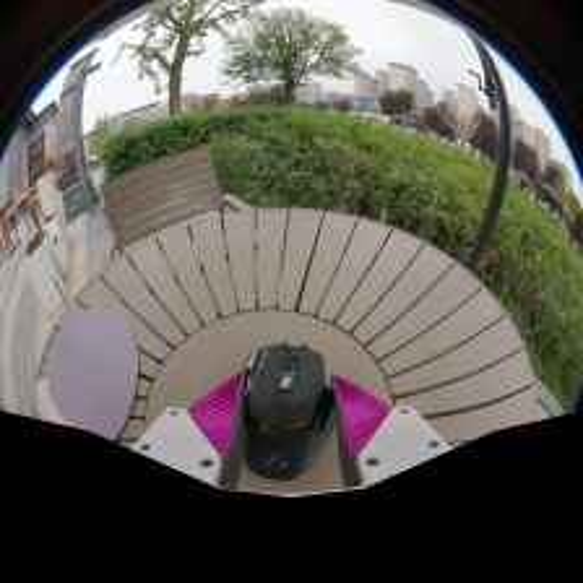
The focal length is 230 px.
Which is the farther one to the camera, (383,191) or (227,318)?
(383,191)

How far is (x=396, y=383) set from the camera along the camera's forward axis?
0.20m

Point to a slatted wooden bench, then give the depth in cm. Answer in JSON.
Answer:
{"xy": [162, 188], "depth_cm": 72.8}

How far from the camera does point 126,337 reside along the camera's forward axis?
9.04 inches

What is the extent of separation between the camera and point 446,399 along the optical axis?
18.1 centimetres

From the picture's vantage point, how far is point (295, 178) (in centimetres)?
192.3

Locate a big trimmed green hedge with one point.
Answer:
(391,162)

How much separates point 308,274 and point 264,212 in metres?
0.22

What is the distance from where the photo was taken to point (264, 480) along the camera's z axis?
0.14m

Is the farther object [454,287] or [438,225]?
[438,225]

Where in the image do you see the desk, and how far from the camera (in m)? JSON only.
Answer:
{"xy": [287, 282], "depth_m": 0.309}

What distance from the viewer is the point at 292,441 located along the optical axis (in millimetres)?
114

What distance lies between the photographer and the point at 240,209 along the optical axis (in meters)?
0.79

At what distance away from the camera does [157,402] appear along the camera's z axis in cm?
18.2

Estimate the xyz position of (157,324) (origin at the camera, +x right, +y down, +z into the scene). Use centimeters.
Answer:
(-17.3, 4.3, 25.4)

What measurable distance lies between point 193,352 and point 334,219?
0.36 metres

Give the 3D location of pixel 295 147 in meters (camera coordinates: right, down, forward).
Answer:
(0.038, -1.517, 2.066)

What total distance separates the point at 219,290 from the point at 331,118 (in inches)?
116.90

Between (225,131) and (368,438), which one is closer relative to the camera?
(368,438)

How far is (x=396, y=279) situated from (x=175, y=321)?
1.033 feet
